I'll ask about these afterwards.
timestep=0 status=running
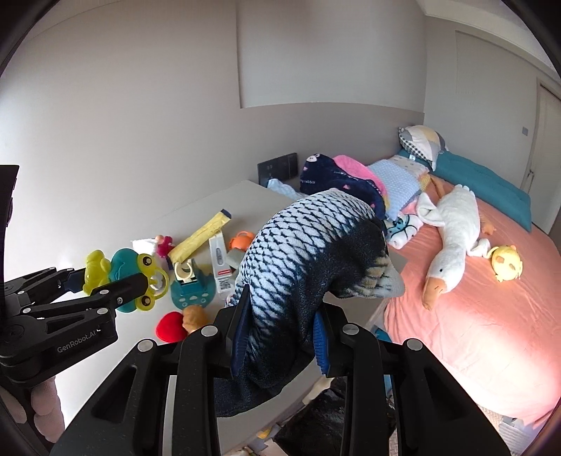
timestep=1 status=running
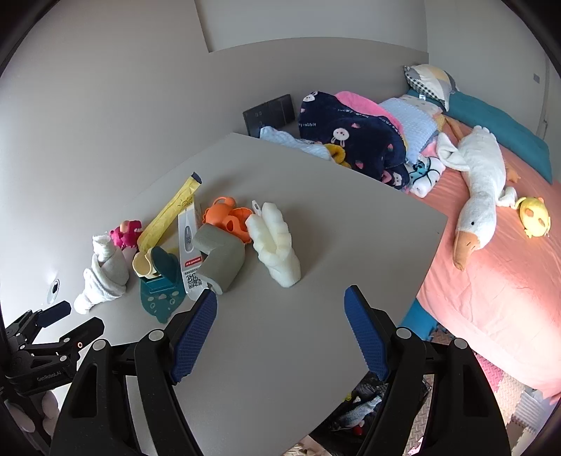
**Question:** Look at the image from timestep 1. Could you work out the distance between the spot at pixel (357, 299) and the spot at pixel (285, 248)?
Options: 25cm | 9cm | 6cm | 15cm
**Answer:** 9cm

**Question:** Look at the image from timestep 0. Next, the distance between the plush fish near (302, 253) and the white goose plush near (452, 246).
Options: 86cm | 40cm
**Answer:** 86cm

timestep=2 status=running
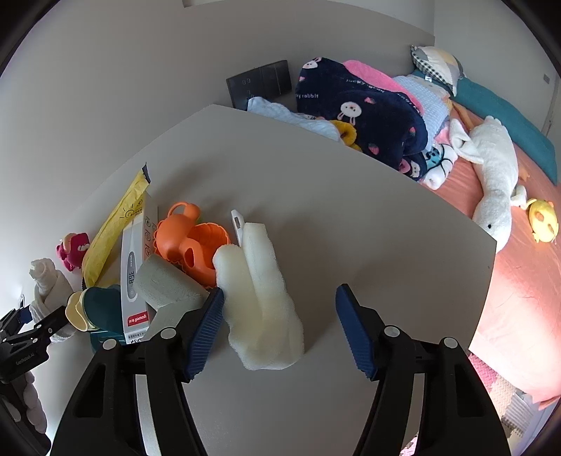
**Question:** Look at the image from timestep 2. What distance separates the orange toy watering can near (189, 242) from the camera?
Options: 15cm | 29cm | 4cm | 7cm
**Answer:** 15cm

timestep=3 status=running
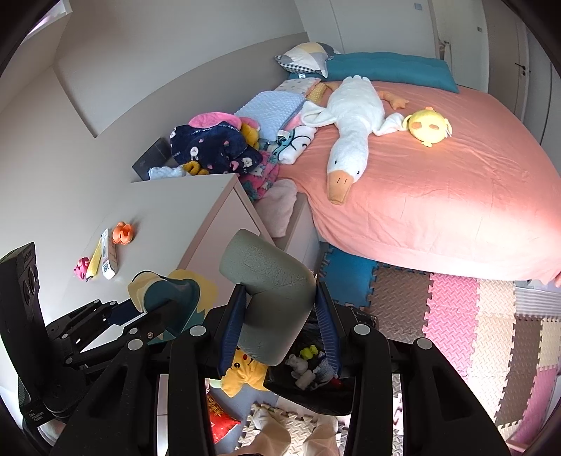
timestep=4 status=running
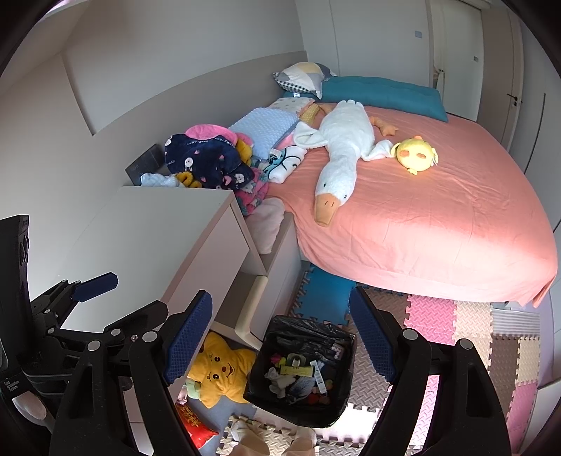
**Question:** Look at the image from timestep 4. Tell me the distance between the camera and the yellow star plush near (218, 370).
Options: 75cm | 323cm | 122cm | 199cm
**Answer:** 75cm

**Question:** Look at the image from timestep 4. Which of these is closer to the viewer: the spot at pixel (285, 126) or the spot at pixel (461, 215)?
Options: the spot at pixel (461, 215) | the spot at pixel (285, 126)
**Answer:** the spot at pixel (461, 215)

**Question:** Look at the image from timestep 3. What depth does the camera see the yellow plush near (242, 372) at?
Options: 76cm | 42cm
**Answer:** 76cm

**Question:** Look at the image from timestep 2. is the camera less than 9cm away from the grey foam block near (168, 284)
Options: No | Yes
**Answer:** No

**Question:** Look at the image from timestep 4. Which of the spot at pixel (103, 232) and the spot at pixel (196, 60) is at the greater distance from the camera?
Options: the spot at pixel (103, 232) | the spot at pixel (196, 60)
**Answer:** the spot at pixel (196, 60)

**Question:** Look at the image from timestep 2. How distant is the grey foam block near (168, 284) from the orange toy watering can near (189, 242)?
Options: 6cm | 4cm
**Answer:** 4cm

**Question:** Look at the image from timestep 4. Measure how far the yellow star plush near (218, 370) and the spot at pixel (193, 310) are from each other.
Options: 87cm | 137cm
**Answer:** 87cm

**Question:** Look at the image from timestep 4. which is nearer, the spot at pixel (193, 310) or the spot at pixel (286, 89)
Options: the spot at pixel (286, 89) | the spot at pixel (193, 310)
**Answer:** the spot at pixel (193, 310)

